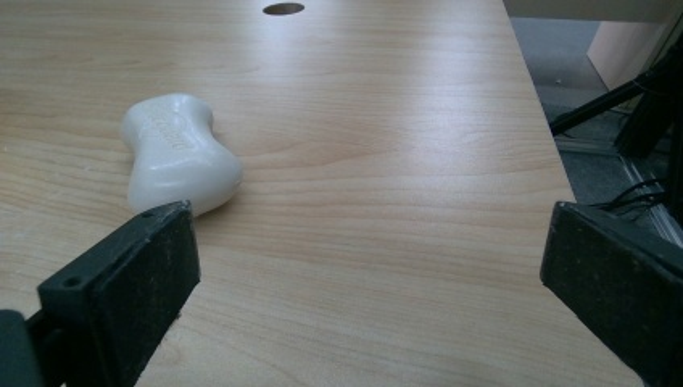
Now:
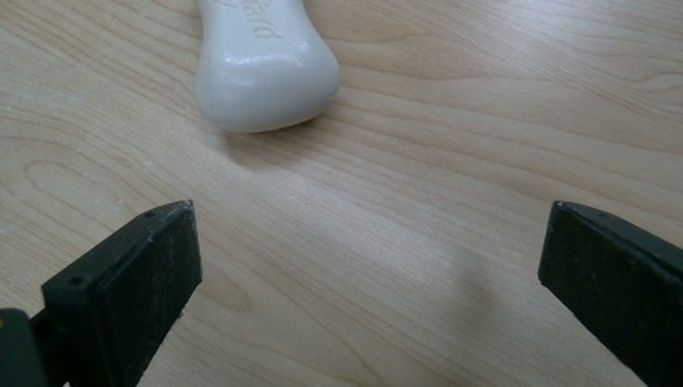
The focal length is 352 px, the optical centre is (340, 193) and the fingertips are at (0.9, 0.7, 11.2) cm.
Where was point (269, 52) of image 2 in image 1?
[184, 157]
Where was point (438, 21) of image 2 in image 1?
[316, 133]
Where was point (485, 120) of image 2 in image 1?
[361, 181]
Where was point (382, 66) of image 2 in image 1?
[278, 165]
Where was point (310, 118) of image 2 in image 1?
[223, 202]
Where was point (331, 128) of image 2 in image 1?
[242, 210]
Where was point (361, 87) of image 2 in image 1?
[264, 180]
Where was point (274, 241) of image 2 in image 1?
[199, 299]
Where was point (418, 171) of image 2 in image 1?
[314, 223]
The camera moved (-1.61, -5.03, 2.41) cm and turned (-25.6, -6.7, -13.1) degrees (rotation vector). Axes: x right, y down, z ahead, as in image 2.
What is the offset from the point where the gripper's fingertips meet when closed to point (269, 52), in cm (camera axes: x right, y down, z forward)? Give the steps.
Same point in image 1: (184, 157)
Lens distortion: small
Without the rotation = (184, 157) rotated by (25.6, 6.7, 13.1) degrees = (241, -52)
Shift in y = -52 - 52 = -104 px
Pixels from centre = -52 - 193 = -245 px
Depth = (focal length * move down - pixels from centre * move ahead) / shift = (352 * (-5.03) - (-245) * 2.41) / (-104) = (-1770.56 - (-590.45)) / (-104) = -1180.11 / (-104) = 11.3 cm
Right of the camera = (x - centre x) * depth / focal length = (269 - 340) * 11.3 / 352 = -2.3 cm
Down from the camera = (y - centre y) * depth / focal length = (52 - 193) * 11.3 / 352 = -4.5 cm
Offset = (right, down, depth) - fingertips = (-2.3, -4.5, 11.3) - (0.9, 0.7, 11.2) = (-3.2, -5.2, 0.1) cm
Between the fingers? no
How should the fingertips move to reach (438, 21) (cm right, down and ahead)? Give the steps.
Same point in image 1: (316, 133)
Lens distortion: small
Without the rotation = (316, 133) rotated by (25.6, 6.7, 13.1) degrees = (395, -55)
Shift in y = -55 - 21 = -76 px
Pixels from centre = -55 - 193 = -248 px
Depth = (focal length * move down - pixels from centre * move ahead) / shift = (352 * (-5.03) - (-248) * 2.41) / (-76) = (-1770.56 - (-597.68)) / (-76) = -1172.88 / (-76) = 15.4 cm
Right of the camera = (x - centre x) * depth / focal length = (438 - 340) * 15.4 / 352 = 4.3 cm
Down from the camera = (y - centre y) * depth / focal length = (21 - 193) * 15.4 / 352 = -7.5 cm
Offset = (right, down, depth) - fingertips = (4.3, -7.5, 15.4) - (0.9, 0.7, 11.2) = (3.4, -8.2, 4.2) cm
Between the fingers? no
